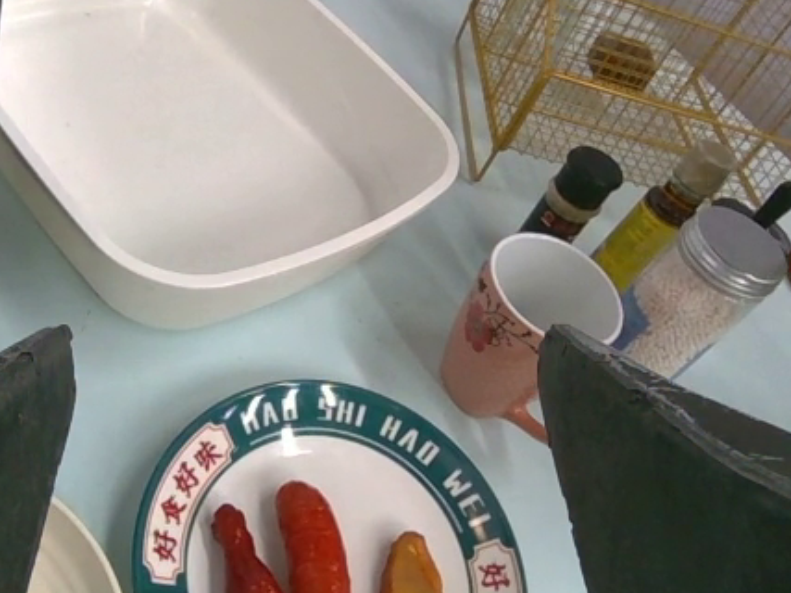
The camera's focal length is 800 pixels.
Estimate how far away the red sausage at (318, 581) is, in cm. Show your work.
Physical size ≈ 2.8 cm
Edges: (289, 585), (348, 578)
Apparent size = √((348 - 289)² + (585 - 578)²) = 59 px
Distance = focal length × physical size / apparent size = 800 × 2.8 / 59 = 38.0 cm
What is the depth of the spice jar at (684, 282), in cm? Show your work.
Physical size ≈ 5.6 cm
Edges: (658, 256), (730, 328)
Apparent size = √((730 - 658)² + (328 - 256)²) = 102 px
Distance = focal length × physical size / apparent size = 800 × 5.6 / 102 = 43.9 cm
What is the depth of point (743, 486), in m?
0.08
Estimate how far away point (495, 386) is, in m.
0.46
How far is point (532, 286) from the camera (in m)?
0.48
